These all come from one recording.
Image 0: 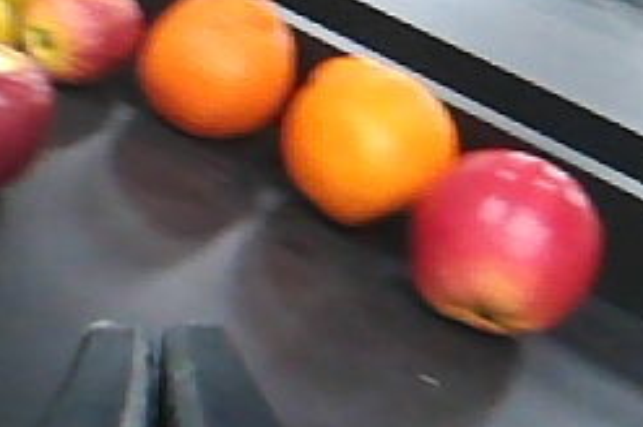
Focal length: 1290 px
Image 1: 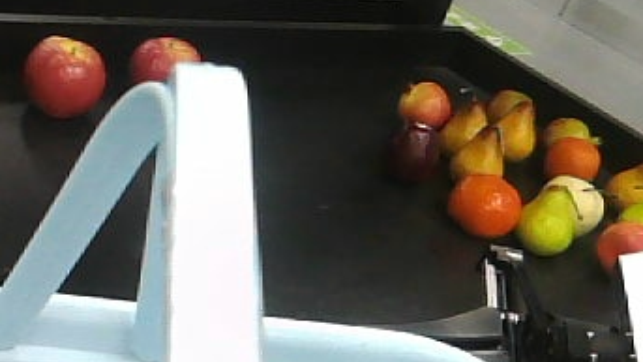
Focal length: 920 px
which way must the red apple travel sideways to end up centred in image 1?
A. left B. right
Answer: B
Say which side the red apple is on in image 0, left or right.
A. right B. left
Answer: A
